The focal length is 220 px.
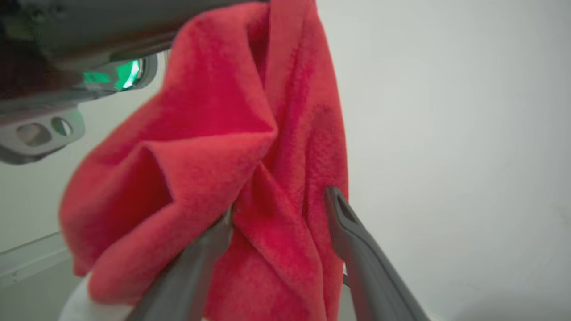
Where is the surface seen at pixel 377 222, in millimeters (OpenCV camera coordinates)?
(242, 116, 567)

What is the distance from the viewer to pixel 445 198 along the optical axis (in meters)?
0.45

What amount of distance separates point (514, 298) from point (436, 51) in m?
0.52

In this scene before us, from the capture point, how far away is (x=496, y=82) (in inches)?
13.57

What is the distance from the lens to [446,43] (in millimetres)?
372

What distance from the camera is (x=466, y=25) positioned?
1.139ft

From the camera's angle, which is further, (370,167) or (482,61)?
(370,167)

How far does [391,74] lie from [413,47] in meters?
0.06

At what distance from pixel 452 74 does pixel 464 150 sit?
142mm

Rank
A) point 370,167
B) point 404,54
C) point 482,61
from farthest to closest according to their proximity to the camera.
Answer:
point 370,167 → point 404,54 → point 482,61

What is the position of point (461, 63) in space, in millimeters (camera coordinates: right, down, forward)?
(312, -203, 367)

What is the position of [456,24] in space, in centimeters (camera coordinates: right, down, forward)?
(29.6, -26.6, 35.6)

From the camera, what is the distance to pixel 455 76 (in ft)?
1.24

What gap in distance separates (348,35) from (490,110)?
1.043ft

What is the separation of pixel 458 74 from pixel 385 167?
0.22 metres

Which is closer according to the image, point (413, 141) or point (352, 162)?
point (413, 141)

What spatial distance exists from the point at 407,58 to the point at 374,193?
0.30m

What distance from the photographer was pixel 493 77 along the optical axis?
1.133ft

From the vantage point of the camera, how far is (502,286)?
422mm

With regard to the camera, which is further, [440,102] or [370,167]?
[370,167]

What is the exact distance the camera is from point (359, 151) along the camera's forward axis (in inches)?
21.33

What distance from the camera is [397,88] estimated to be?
446 millimetres

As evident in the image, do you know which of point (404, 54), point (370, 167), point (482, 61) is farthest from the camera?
point (370, 167)
